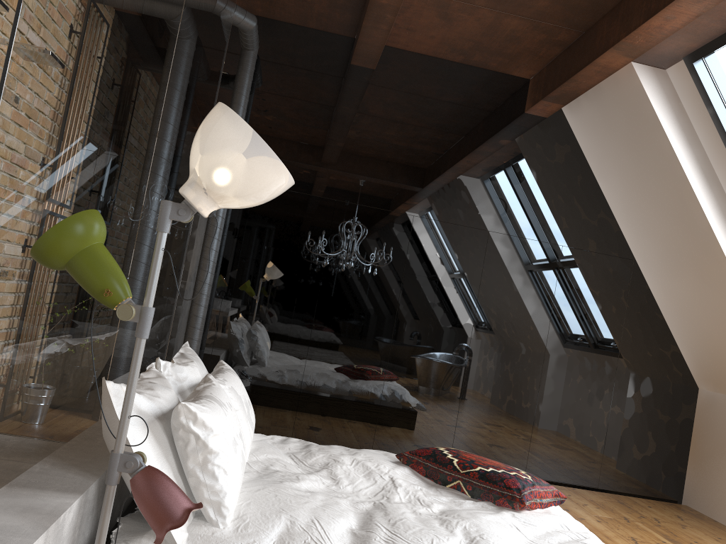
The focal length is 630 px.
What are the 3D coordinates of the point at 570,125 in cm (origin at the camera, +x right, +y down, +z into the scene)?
(179, -127, 544)

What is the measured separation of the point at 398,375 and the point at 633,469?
7.29ft

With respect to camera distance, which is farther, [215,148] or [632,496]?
[632,496]

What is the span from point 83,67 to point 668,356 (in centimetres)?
525

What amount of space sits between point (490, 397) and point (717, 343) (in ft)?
5.98

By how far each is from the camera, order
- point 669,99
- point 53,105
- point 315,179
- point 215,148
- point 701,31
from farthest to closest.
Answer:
point 315,179
point 669,99
point 701,31
point 53,105
point 215,148

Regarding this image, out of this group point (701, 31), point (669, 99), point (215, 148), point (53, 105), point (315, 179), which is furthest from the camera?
point (315, 179)

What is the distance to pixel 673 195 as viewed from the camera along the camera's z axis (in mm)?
4611

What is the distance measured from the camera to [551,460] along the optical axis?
17.4 ft

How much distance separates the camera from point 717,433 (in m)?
5.19

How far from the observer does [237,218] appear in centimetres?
505

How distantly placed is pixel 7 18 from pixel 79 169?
213cm

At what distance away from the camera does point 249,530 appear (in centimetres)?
198

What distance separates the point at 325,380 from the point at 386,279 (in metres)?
0.96

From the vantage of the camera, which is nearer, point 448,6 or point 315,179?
point 448,6

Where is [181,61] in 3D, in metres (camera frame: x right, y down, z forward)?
(-0.85, -0.99, 2.95)

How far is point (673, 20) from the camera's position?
11.6ft

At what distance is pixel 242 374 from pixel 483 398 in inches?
79.0

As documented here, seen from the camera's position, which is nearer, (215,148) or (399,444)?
(215,148)

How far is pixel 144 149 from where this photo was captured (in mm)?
2571

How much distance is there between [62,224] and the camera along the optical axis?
1402mm

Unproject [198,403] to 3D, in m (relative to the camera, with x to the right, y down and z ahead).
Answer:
(-0.55, 0.44, 2.10)

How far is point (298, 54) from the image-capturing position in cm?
516
